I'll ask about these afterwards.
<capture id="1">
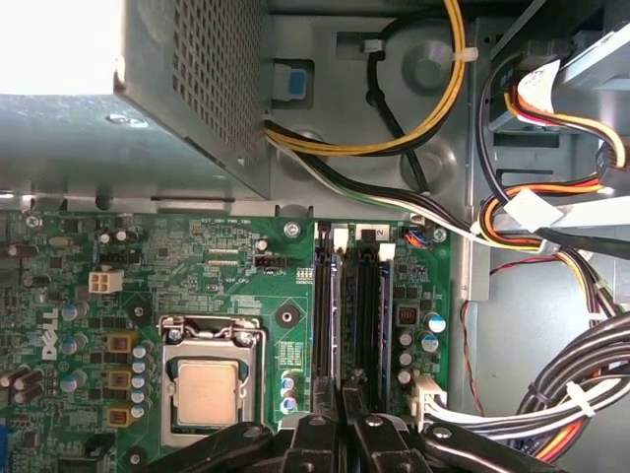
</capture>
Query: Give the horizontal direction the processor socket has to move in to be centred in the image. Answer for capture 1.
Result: Right.
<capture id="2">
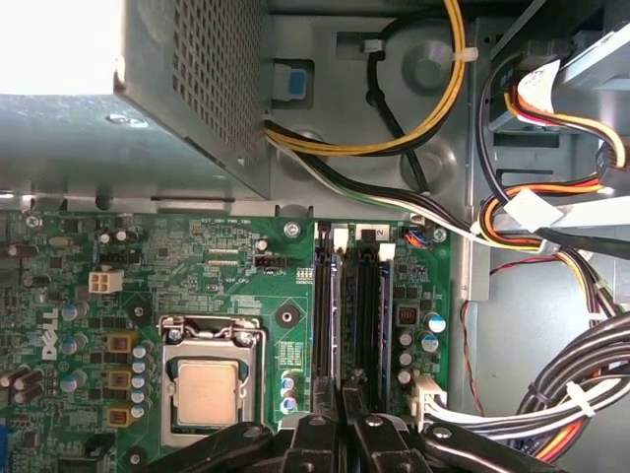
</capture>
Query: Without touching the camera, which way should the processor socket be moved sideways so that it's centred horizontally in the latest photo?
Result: Right.
